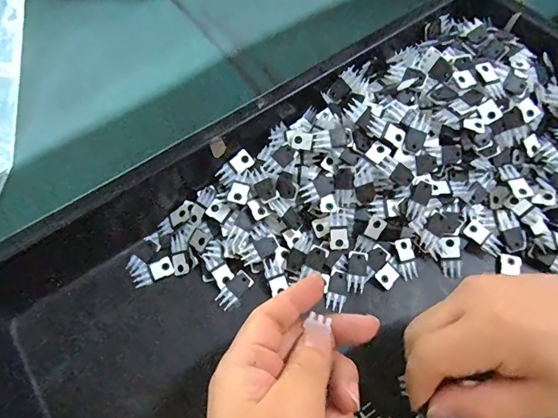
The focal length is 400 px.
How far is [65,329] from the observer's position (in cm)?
31.5

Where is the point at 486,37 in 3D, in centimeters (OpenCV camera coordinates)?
(18.5, -15.3, 35.3)

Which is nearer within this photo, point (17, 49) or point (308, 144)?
point (308, 144)

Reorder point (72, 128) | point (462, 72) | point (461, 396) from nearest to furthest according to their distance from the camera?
point (461, 396) < point (462, 72) < point (72, 128)

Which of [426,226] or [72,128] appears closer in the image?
[426,226]

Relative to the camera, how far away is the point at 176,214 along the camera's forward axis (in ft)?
1.128

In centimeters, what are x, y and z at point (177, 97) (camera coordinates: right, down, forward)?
(-11.3, -12.4, 44.1)

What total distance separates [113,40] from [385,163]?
356 millimetres

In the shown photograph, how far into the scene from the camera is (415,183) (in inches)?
12.78

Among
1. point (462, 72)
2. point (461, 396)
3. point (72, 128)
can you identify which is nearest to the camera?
point (461, 396)

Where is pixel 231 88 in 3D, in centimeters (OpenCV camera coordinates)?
(-5.4, -13.6, 44.7)

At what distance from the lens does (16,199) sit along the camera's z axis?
38.5 cm

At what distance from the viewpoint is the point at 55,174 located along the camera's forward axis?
401mm

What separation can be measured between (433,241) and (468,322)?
0.441ft

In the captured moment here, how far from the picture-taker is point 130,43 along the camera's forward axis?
0.468 meters

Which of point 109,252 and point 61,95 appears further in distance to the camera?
point 61,95

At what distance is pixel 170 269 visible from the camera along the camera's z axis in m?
0.334

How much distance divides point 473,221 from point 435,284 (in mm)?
65

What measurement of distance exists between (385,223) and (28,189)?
34.3cm

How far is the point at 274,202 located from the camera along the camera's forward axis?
325mm

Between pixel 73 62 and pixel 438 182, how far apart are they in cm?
40.7

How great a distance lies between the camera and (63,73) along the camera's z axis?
1.440ft

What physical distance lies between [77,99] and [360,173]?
1.056 feet
